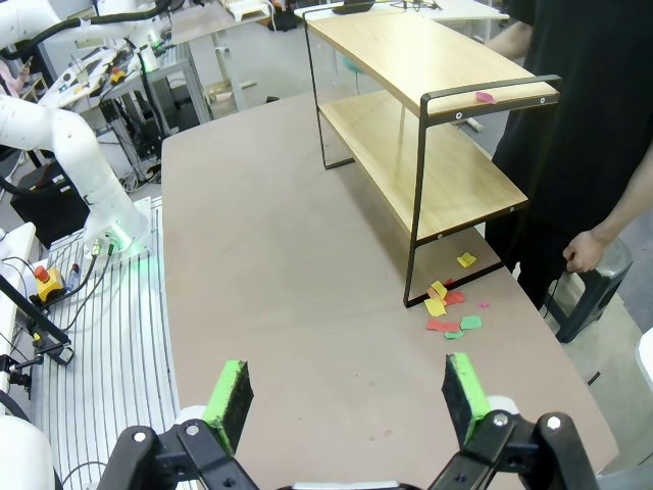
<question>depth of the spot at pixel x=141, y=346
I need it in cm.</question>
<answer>about 74.9 centimeters</answer>
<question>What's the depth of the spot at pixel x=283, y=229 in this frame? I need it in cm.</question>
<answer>about 72.5 centimeters</answer>
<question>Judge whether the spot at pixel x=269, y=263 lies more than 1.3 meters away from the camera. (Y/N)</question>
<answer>N</answer>
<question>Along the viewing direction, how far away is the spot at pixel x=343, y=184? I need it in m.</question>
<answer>about 0.789 meters</answer>
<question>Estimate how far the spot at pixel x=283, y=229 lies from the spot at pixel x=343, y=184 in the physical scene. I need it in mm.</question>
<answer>about 172 millimeters</answer>
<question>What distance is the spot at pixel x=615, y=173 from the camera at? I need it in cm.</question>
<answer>about 51.1 centimeters</answer>
